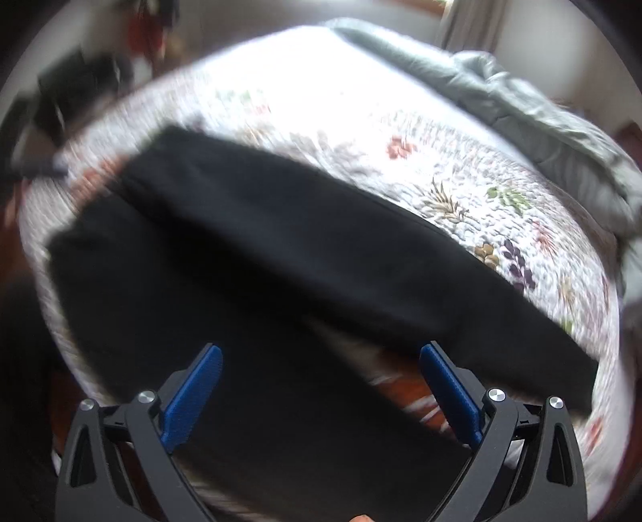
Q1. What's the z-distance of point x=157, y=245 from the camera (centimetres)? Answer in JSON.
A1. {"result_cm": 25.1}

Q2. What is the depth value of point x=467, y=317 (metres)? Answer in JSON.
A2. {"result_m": 0.242}

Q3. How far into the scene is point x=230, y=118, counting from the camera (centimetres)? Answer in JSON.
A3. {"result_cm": 41.0}

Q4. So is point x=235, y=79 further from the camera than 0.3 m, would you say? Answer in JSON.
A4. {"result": true}

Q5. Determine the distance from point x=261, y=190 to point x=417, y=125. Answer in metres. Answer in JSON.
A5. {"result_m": 0.412}

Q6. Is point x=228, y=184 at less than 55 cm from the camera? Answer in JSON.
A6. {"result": true}

